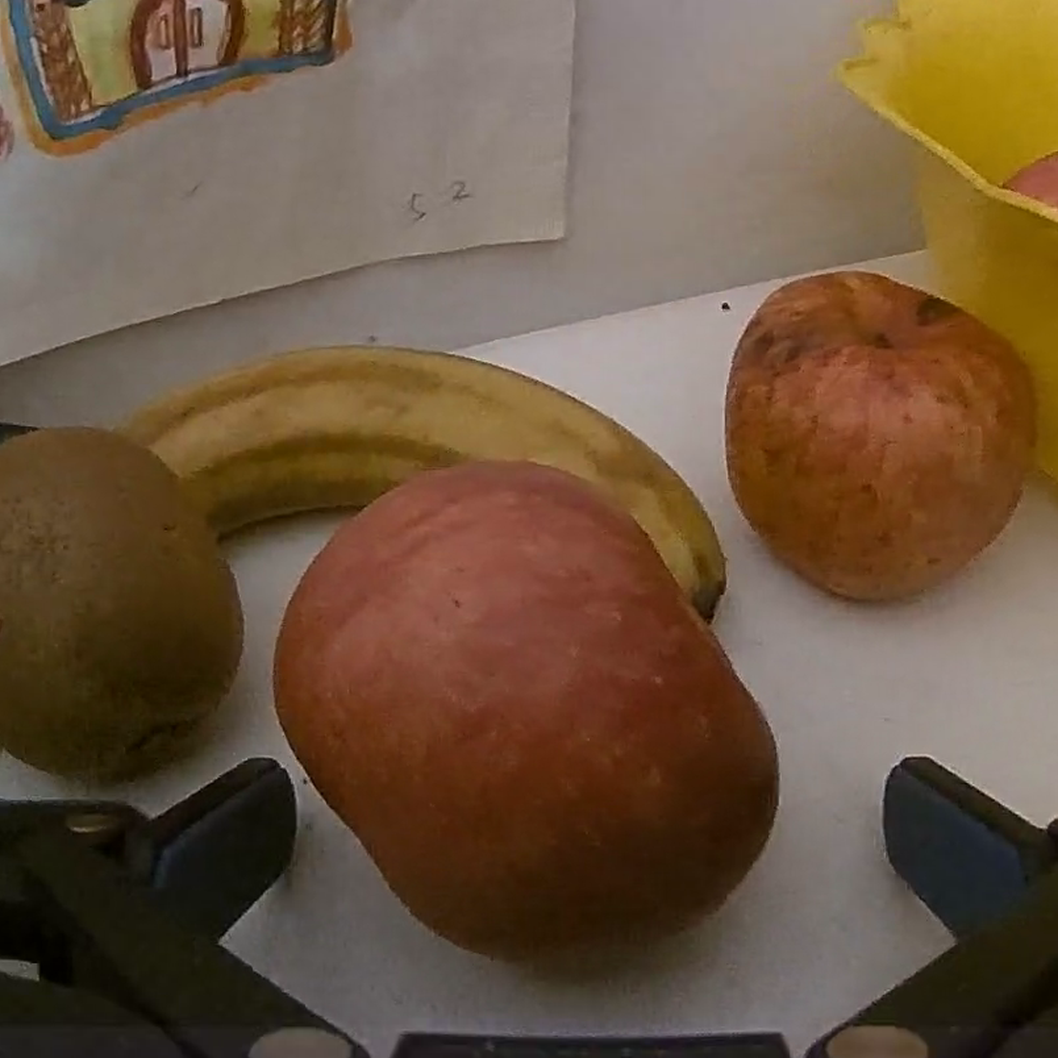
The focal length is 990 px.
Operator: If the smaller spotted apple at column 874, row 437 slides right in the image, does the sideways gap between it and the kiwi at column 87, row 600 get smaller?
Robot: No
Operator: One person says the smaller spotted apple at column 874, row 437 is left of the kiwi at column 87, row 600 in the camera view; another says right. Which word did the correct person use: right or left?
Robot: Right
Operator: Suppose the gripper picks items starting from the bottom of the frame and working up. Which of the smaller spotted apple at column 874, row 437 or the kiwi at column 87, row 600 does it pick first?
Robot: The kiwi
